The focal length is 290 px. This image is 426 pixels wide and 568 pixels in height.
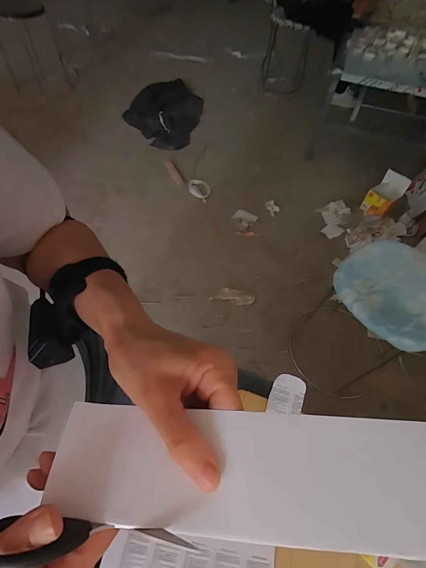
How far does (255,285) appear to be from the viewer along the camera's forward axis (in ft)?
3.840

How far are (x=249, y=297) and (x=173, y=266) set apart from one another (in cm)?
39.0

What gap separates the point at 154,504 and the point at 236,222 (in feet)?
4.082

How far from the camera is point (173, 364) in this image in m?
0.182

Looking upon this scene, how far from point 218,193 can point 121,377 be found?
140.9 cm

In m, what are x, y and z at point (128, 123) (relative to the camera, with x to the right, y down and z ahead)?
(-0.486, -0.925, 1.685)

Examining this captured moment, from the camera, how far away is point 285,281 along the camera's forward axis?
117.7cm

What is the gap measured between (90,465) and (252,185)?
1450 millimetres

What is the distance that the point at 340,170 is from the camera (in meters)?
1.458

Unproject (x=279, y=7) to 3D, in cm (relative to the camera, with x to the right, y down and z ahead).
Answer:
(30.4, -125.6, 132.8)

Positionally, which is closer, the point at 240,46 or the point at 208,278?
the point at 208,278

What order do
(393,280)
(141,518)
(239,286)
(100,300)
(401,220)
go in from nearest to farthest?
(141,518) → (100,300) → (393,280) → (239,286) → (401,220)

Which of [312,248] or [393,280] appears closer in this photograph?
[393,280]

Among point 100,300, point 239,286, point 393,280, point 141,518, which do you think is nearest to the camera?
point 141,518

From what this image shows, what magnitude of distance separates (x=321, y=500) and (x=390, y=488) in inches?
1.47

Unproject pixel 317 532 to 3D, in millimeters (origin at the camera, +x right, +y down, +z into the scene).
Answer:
(51, 122, 143)

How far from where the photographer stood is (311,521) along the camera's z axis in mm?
146

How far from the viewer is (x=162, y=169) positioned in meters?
1.579

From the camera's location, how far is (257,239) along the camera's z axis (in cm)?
129.2

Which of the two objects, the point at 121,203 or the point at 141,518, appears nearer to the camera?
the point at 141,518

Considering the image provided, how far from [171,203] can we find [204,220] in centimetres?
20.6

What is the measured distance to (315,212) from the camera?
134.7 centimetres

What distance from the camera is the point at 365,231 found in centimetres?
127.7
